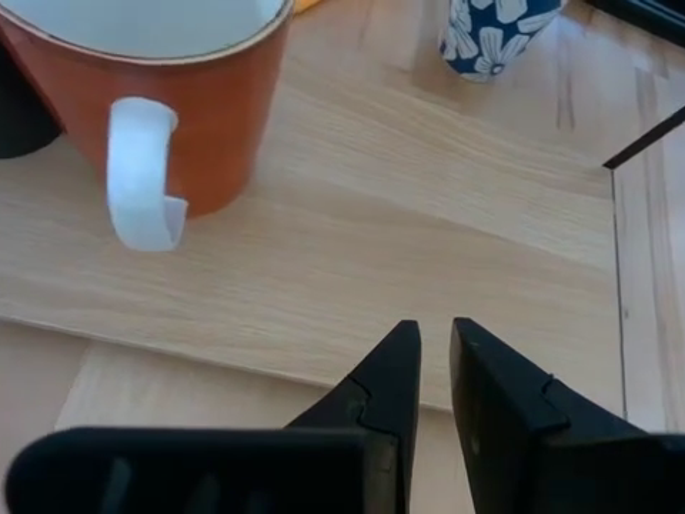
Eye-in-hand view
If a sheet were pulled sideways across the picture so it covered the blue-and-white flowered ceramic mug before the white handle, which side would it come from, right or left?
Right
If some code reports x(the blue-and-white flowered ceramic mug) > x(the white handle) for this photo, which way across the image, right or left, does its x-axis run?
Right
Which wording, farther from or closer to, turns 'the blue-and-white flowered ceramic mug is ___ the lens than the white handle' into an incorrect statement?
Closer to
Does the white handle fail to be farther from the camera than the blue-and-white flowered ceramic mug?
Yes
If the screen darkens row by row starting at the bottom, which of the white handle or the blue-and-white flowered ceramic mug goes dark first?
The white handle
